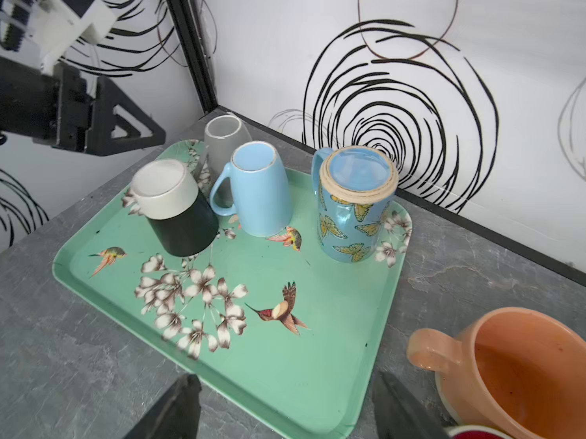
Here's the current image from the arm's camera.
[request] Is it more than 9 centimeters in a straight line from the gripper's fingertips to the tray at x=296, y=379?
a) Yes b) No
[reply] a) Yes
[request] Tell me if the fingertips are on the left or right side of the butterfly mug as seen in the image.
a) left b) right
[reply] a) left
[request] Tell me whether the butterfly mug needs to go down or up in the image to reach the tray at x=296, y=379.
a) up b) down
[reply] b) down
